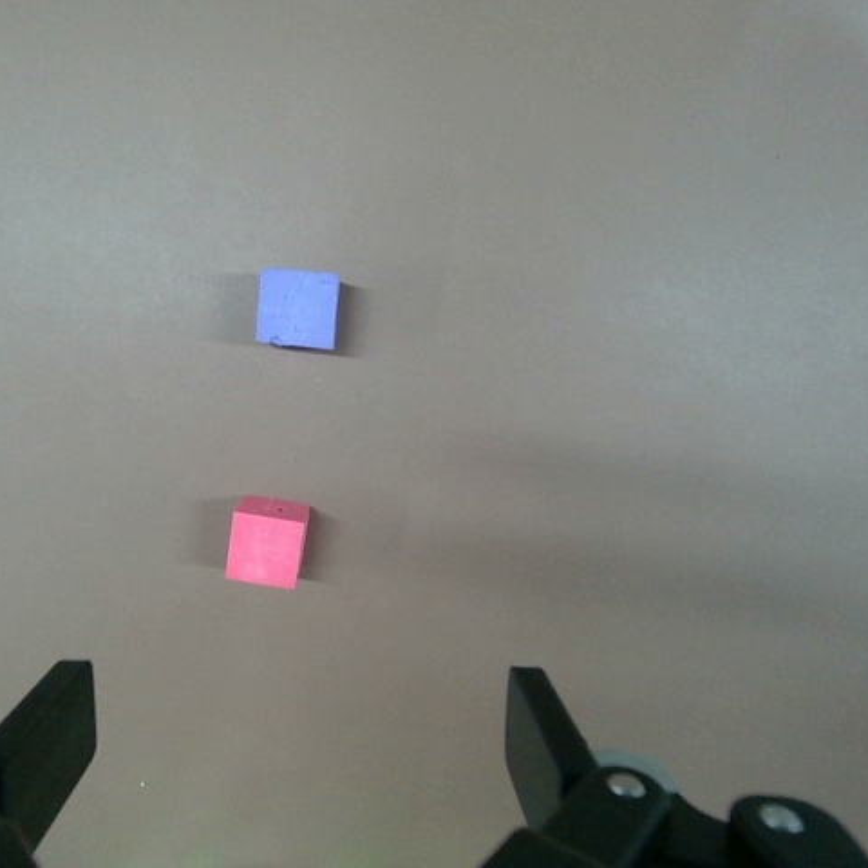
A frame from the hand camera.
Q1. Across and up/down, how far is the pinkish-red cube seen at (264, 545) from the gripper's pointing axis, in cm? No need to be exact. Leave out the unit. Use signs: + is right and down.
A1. (-6, 6)

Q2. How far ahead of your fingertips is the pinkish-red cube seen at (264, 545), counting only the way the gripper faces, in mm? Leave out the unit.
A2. 412

